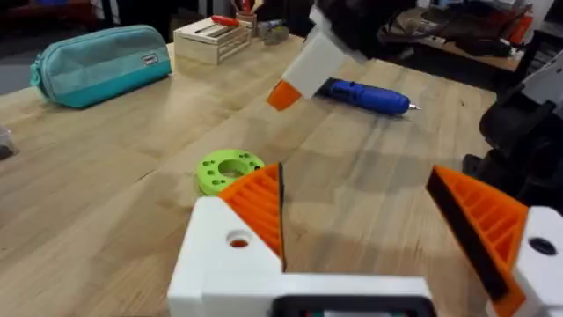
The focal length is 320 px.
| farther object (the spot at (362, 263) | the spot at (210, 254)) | The spot at (362, 263) |
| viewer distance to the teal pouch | 0.516 metres |
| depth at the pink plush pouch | Pink plush pouch not visible |
